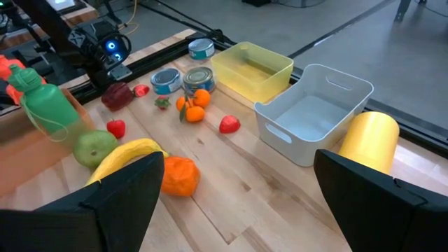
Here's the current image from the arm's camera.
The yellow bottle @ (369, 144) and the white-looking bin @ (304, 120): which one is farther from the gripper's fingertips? The white-looking bin
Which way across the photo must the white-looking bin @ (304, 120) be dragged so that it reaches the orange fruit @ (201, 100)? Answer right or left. Left
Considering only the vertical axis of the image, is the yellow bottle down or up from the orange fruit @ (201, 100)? Down
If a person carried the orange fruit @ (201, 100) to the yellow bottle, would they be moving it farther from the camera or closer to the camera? Closer
